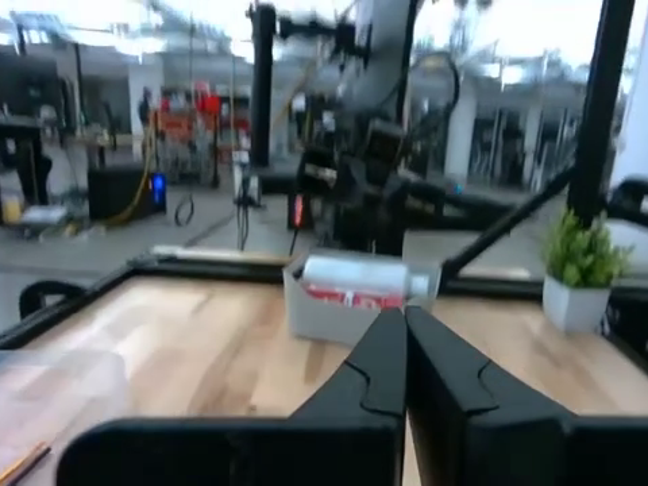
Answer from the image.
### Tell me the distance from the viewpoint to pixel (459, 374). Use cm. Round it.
Maybe 7 cm.

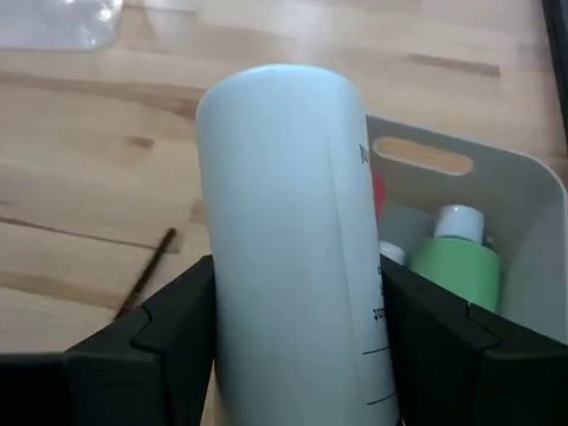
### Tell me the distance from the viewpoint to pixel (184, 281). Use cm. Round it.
Maybe 9 cm.

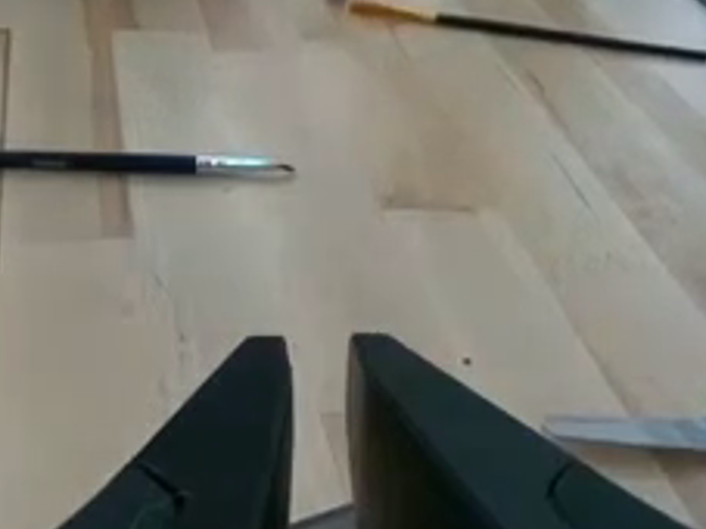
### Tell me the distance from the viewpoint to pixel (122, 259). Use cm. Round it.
Maybe 31 cm.

